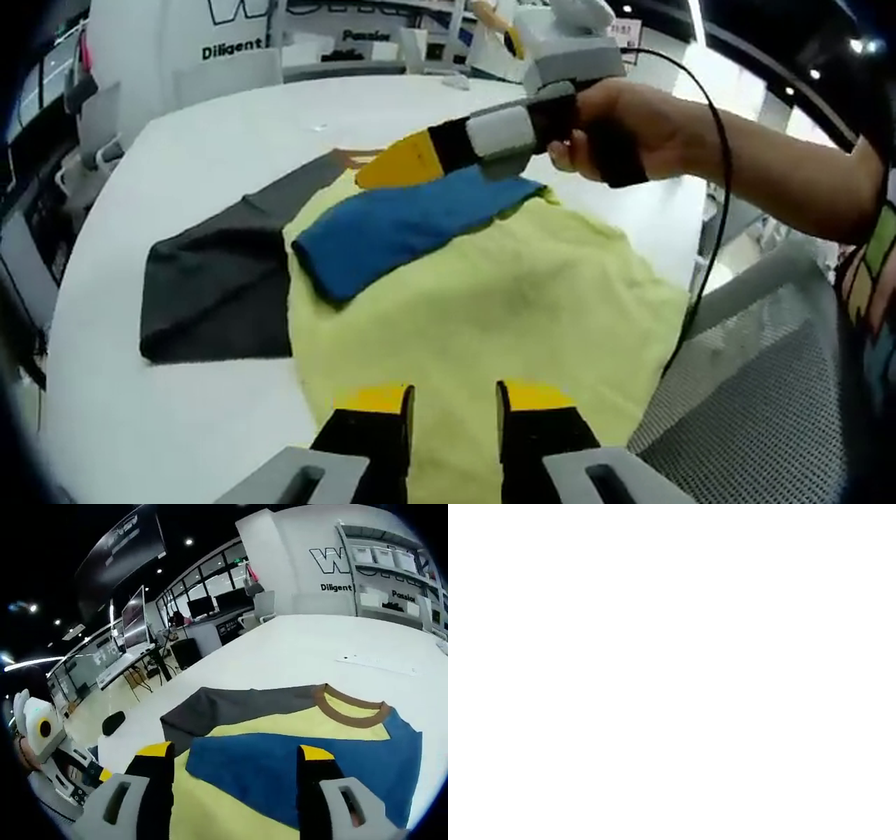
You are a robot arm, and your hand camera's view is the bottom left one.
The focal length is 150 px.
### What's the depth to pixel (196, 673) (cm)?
45.6 cm.

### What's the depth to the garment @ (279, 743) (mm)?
173 mm.

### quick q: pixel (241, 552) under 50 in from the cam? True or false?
False.

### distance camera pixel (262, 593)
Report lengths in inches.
75.3 in.

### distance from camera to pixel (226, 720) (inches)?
9.6 in.

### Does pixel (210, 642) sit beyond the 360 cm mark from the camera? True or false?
False.

